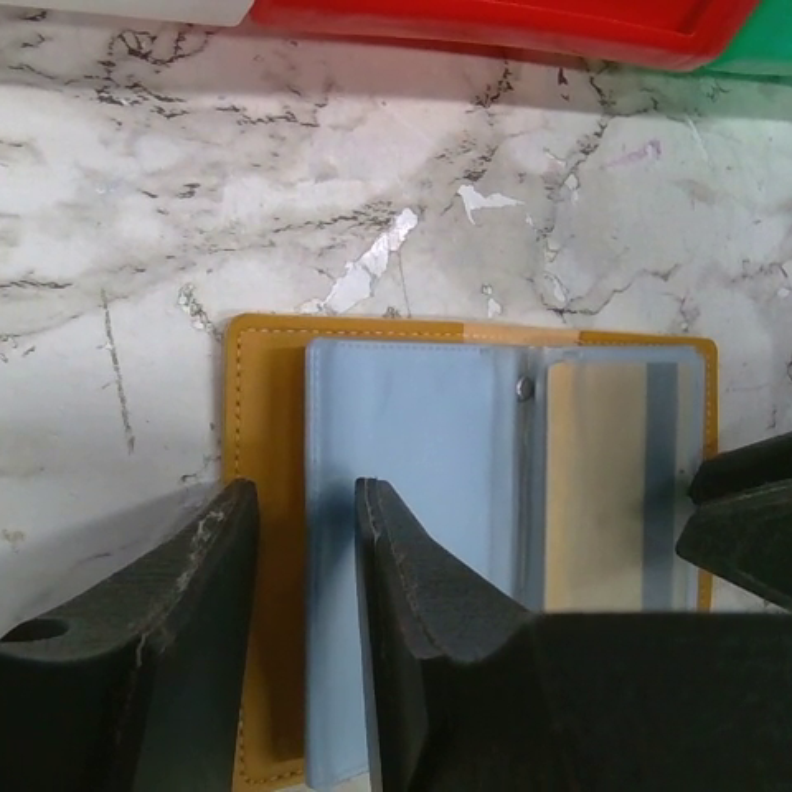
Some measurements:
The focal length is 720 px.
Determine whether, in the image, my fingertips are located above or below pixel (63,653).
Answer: Above
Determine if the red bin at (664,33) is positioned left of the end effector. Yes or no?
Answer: No
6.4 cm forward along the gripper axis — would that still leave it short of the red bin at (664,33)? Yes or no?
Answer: Yes
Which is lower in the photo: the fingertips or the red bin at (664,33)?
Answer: The fingertips
